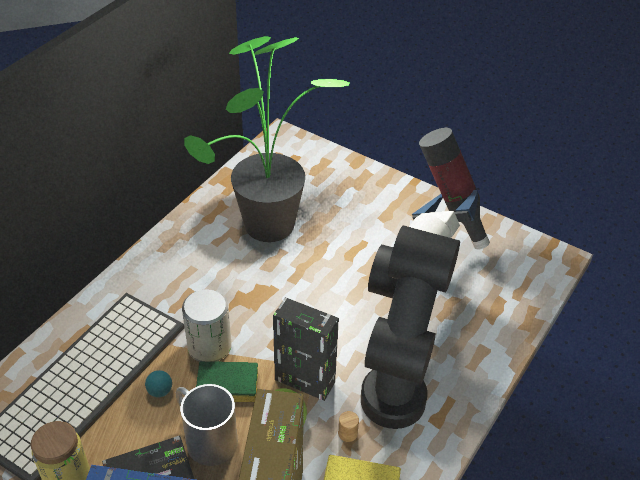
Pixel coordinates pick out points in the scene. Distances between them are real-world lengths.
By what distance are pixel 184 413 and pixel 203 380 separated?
11.0 cm

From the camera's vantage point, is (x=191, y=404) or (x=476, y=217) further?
(x=476, y=217)

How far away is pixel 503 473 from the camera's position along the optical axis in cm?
213.0

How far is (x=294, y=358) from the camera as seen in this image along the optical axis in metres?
1.350

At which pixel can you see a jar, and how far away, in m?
(59, 452), 1.156 m

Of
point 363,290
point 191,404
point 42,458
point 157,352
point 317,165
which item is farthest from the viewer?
point 317,165

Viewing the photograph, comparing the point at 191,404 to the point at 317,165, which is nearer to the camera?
the point at 191,404

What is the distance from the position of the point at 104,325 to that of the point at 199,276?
19.7 cm

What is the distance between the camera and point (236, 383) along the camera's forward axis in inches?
54.47

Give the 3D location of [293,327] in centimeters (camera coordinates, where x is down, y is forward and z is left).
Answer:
(13.1, 129.6, 4.0)

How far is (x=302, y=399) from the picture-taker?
1.148 metres

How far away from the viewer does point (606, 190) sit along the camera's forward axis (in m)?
2.863

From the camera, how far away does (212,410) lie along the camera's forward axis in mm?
1336

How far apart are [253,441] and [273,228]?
576 mm

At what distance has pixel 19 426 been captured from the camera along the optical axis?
4.382ft

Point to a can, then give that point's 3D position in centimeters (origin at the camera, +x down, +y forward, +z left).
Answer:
[207,325], at (13.5, 136.4, 17.7)

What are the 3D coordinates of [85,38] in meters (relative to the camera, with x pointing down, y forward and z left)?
(-0.338, 1.450, 0.393)

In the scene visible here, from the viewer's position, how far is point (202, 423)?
135.4 centimetres

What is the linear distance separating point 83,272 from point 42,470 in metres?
0.607
